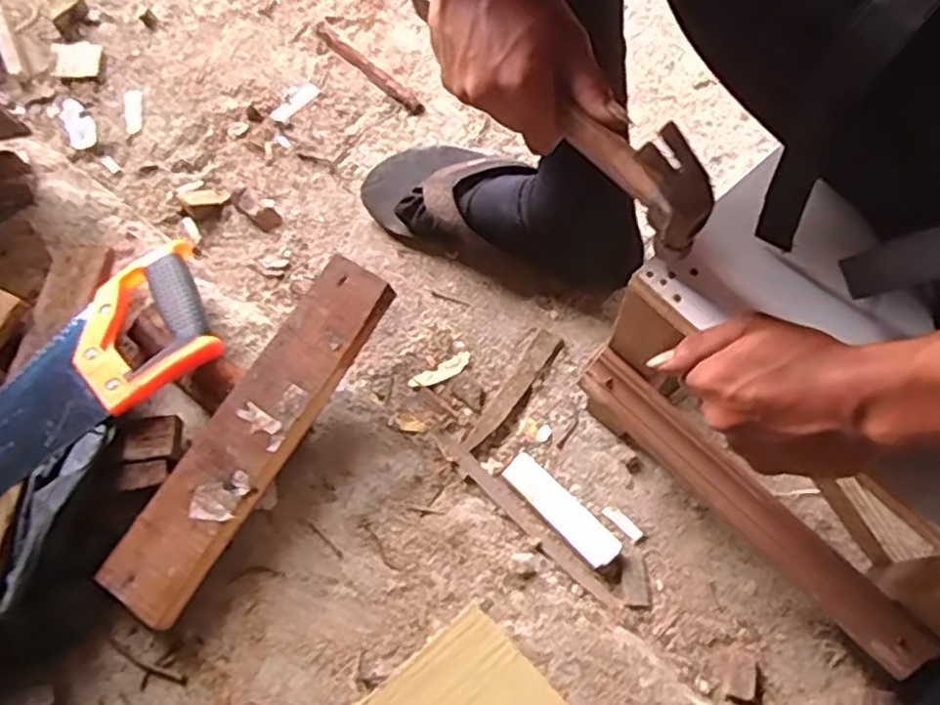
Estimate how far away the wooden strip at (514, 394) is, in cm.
63.9
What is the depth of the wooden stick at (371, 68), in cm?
79.2
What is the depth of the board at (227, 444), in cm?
55.9
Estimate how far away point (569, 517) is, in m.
0.581
